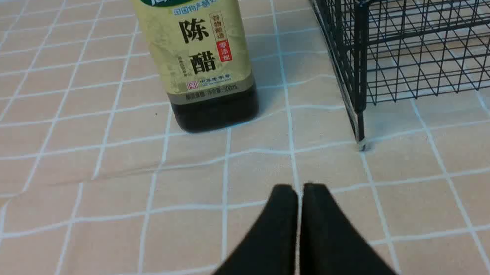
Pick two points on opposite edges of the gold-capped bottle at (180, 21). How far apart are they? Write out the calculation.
Real size ≈ 6.2 cm
Endpoints: (142, 30), (239, 9)
Size in the image = sqrt((239 - 142)^2 + (30 - 9)^2) = 99 px
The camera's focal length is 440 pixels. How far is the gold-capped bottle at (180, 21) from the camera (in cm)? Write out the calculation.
Depth = focal length * real size / size in the image = 440 * 6.2 / 99 = 27.6 cm
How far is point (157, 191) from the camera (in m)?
0.31
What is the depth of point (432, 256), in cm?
25.7
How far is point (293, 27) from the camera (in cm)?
45.3
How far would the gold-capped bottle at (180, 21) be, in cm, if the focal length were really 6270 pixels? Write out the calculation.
Depth = focal length * real size / size in the image = 6270 * 6.2 / 99 = 392.7 cm
